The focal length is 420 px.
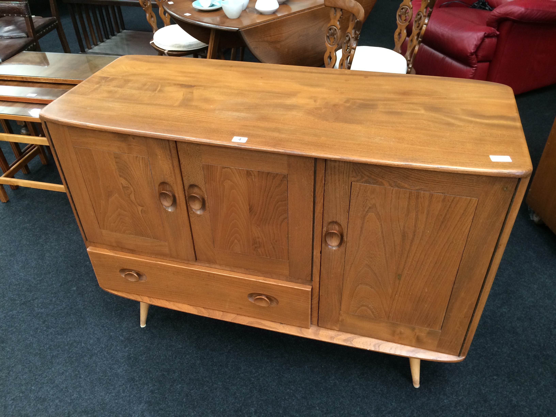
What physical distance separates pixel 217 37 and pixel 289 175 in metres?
1.59

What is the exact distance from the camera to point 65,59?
6.77ft

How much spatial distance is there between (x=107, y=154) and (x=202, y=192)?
264 millimetres

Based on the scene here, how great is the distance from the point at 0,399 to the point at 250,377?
774 millimetres

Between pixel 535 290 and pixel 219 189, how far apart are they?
1.29m

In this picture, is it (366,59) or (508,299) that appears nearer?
(508,299)

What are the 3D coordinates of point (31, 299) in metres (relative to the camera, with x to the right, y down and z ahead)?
(-0.94, 0.35, 1.62)

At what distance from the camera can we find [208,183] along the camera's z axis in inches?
41.4

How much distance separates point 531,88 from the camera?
2.77m

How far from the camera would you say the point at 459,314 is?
3.43ft

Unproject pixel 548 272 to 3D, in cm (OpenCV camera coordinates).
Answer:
(106, 25, 165)

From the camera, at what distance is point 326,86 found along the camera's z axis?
1185mm

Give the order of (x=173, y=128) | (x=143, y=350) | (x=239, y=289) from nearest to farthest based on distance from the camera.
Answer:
(x=173, y=128) → (x=239, y=289) → (x=143, y=350)

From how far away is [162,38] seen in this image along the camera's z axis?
2553 mm

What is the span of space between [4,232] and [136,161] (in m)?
1.23

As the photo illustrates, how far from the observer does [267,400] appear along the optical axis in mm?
1287

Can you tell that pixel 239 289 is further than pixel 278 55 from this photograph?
No

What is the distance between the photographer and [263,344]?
1.44m

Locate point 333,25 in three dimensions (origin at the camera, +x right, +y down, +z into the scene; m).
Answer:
(0.21, -0.70, 1.62)

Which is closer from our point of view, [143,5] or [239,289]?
[239,289]

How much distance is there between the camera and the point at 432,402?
4.15ft

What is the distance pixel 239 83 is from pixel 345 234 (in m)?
0.53

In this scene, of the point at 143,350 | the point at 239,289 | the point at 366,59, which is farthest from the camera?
the point at 366,59
